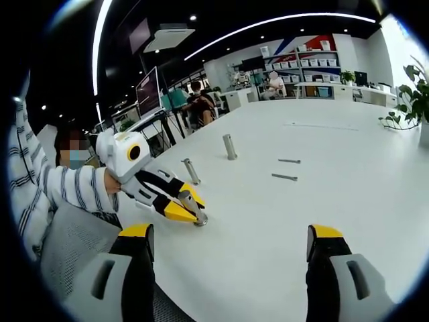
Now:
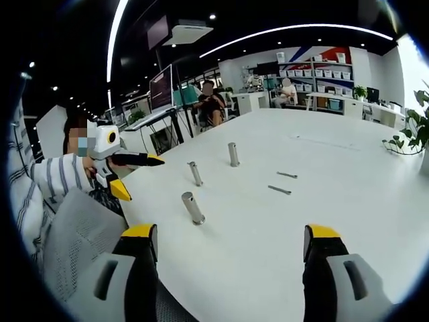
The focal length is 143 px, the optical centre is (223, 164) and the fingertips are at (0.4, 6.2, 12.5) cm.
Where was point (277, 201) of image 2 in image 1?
[282, 190]
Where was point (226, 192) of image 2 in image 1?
[227, 186]
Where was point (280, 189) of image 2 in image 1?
[285, 176]
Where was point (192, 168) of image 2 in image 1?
[187, 165]
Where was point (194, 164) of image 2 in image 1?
[189, 161]
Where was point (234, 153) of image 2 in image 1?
[230, 146]
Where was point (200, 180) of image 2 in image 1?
[197, 178]
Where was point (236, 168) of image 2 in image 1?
[234, 161]
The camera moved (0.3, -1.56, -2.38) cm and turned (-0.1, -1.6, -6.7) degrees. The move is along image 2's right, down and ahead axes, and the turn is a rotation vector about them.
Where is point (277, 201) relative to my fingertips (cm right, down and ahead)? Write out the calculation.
In image 1: (282, 190)
Lens distortion: small
Corrected for the turn = (282, 190) rotated by (0.1, 1.6, 6.7) degrees = (283, 197)
Shift in x = 283 - 277 = 6 px, too small to triangulate
Depth by eye ≈ 25.0 cm
Right of the camera ≈ 10.3 cm
Down from the camera ≈ 7.0 cm
From the fingertips = (right, down, depth) - fingertips = (10.3, 7.0, 25.0) - (0.4, 6.2, 12.5) = (9.9, 0.8, 12.5) cm
Would closing now pinch that exact spot? no
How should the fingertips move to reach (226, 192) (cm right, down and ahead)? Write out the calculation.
In image 1: (227, 186)
Lens distortion: small
Corrected for the turn = (227, 186) rotated by (0.1, 1.6, 6.7) degrees = (228, 186)
Shift in y = 186 - 192 = -6 px, too small to triangulate
Depth by eye ≈ 30.6 cm
Right of the camera = (x - centre x) * depth / focal length = (226 - 223) * 30.6 / 143 = 0.6 cm
Down from the camera = (y - centre y) * depth / focal length = (192 - 164) * 30.6 / 143 = 6.0 cm
From the fingertips = (right, down, depth) - fingertips = (0.6, 6.0, 30.6) - (0.4, 6.2, 12.5) = (0.2, -0.2, 18.1) cm
Would closing now pinch that exact spot? no
